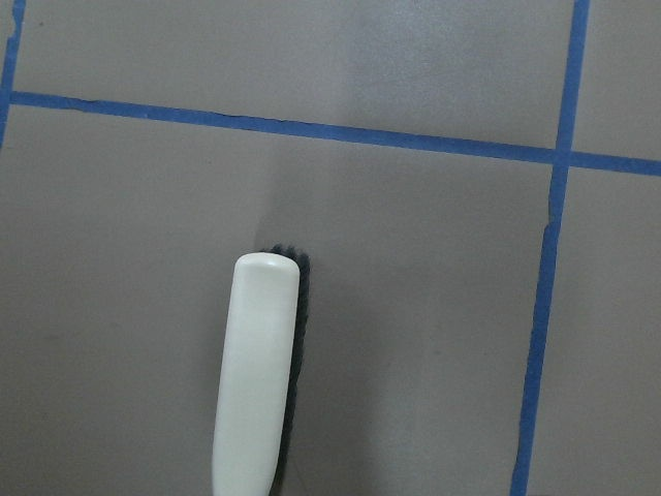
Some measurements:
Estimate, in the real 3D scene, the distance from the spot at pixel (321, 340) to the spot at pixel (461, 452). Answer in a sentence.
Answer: The spot at pixel (461, 452) lies at a distance from the spot at pixel (321, 340) of about 11.6 centimetres.
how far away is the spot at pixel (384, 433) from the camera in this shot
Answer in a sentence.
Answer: The spot at pixel (384, 433) is at a depth of 31.8 centimetres.
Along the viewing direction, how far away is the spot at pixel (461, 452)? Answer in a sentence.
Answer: Looking through the camera, the spot at pixel (461, 452) is about 31.2 centimetres away.
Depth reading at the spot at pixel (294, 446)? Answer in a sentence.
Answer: The spot at pixel (294, 446) appears at a camera distance of 32.4 centimetres.
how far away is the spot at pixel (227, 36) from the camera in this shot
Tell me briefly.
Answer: The depth of the spot at pixel (227, 36) is 33.7 centimetres.
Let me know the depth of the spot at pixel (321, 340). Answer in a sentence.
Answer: The spot at pixel (321, 340) has a depth from the camera of 32.4 centimetres.
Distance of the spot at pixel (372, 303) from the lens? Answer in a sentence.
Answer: The spot at pixel (372, 303) lies at roughly 32.2 centimetres from the camera.
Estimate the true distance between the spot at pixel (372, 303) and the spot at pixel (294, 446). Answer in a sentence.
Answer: The 3D distance between the spot at pixel (372, 303) and the spot at pixel (294, 446) comes to 11.1 centimetres.
